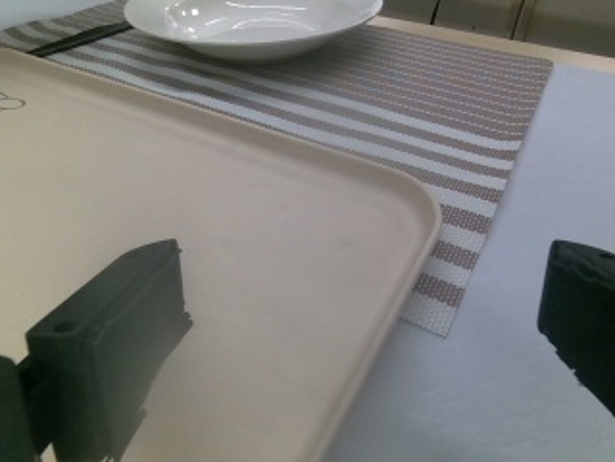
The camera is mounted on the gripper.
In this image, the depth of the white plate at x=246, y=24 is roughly 39.0 cm.
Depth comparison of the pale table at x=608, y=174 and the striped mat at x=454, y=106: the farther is the striped mat.
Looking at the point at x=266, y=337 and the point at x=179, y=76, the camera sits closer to the point at x=266, y=337.
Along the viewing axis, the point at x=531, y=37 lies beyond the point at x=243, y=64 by 76.9 cm.
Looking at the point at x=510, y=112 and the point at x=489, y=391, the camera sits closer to the point at x=489, y=391.
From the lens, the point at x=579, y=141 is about 24.7 cm away.
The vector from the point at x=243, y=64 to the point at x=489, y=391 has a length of 28.7 cm.
